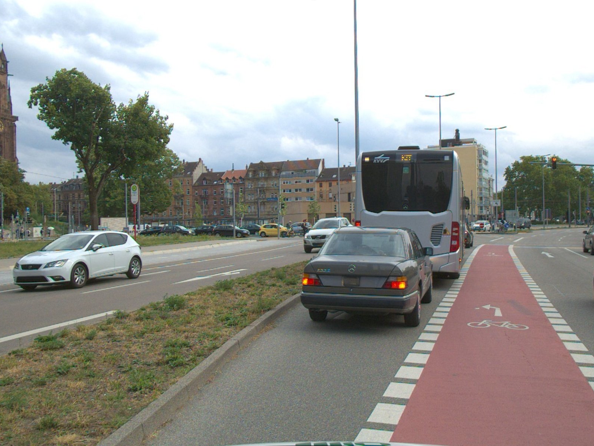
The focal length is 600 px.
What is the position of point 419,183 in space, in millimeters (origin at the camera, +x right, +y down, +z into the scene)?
(2909, -894, 14119)

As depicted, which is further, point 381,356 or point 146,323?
point 146,323

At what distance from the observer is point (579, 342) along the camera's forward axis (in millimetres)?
7699

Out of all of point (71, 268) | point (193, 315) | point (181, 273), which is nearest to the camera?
point (193, 315)

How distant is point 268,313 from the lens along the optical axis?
30.8 ft

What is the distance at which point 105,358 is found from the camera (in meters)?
6.44

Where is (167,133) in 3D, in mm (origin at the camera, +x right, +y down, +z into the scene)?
(-9011, -5980, 42126)

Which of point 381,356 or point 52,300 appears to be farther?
point 52,300

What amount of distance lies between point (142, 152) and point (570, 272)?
29933 millimetres

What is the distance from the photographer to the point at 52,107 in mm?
39884

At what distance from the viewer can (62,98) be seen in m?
39.9

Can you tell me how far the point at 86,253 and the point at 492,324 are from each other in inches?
454

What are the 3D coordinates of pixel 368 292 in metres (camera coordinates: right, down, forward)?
(0.98, 0.90, 8.18)

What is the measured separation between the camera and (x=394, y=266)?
8136 millimetres

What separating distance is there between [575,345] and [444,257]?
21.0 feet

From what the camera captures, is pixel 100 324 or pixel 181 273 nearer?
pixel 100 324

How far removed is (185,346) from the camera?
691 cm

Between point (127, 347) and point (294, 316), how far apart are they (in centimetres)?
345

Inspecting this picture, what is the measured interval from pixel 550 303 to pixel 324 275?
554cm

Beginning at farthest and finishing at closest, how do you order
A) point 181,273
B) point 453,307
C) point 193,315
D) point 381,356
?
point 181,273 > point 453,307 > point 193,315 > point 381,356

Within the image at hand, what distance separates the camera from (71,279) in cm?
1615

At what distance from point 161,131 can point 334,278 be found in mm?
35706

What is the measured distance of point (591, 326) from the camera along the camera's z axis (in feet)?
29.5
